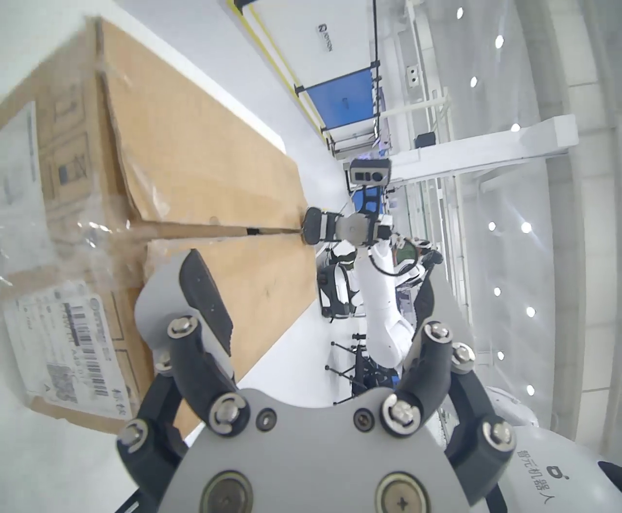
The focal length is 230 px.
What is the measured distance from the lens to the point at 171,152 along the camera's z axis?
0.144 metres

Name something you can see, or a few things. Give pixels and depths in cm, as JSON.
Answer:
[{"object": "box", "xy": [194, 145], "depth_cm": 16.4}]

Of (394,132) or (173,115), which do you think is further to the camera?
(394,132)

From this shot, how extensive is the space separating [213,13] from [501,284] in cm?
728.9

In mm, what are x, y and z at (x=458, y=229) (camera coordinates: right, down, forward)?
(3759, -729, 6086)

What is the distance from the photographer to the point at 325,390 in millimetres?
2799

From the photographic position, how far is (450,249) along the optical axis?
6.224m

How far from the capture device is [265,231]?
0.892 feet

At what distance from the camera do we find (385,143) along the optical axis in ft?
18.468

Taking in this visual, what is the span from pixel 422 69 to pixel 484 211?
12.296ft

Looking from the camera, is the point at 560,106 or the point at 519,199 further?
the point at 519,199

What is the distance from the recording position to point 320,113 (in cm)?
381.0

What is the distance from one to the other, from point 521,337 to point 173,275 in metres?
7.635

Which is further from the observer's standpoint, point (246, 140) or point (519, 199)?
point (519, 199)

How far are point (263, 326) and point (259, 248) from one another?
0.256 feet

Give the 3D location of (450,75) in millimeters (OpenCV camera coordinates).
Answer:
(3079, -4200, 5088)

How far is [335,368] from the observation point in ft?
10.707

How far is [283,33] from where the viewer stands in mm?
2190
